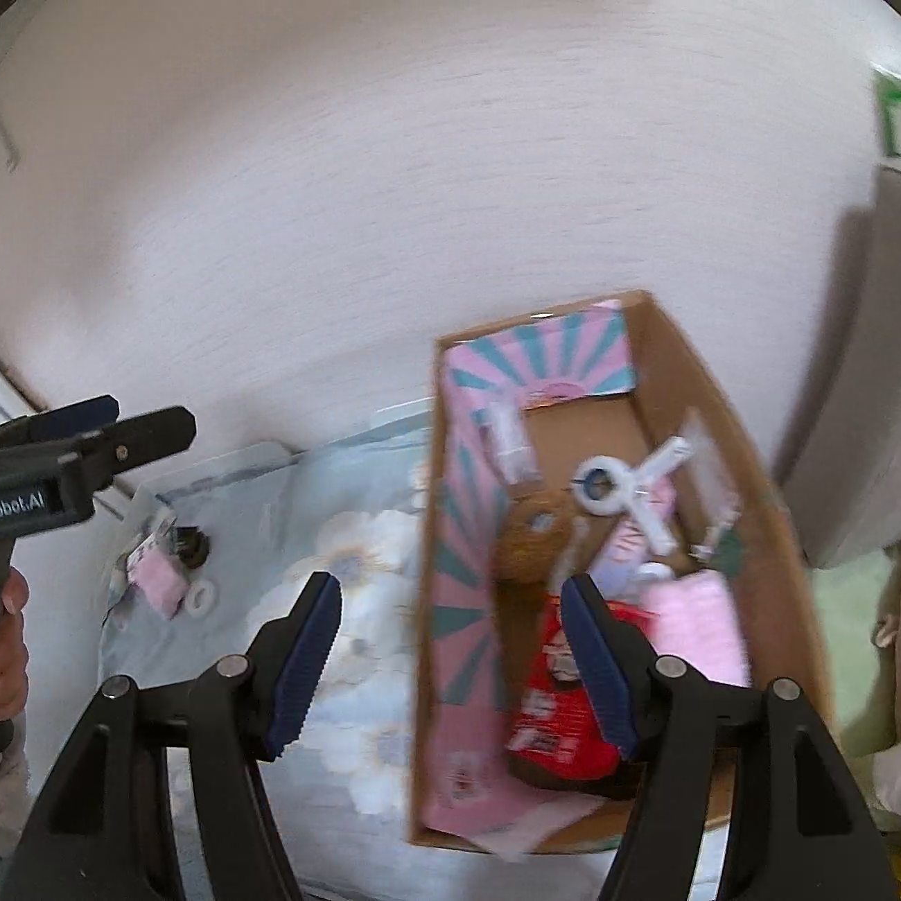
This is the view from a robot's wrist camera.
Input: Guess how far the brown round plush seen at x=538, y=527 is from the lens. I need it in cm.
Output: 25.5 cm.
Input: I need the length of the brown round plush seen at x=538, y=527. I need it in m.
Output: 0.062 m.
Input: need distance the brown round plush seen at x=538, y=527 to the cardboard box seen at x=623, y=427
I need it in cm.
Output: 12.5 cm.
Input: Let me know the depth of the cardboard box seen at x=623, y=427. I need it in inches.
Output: 12.5 in.
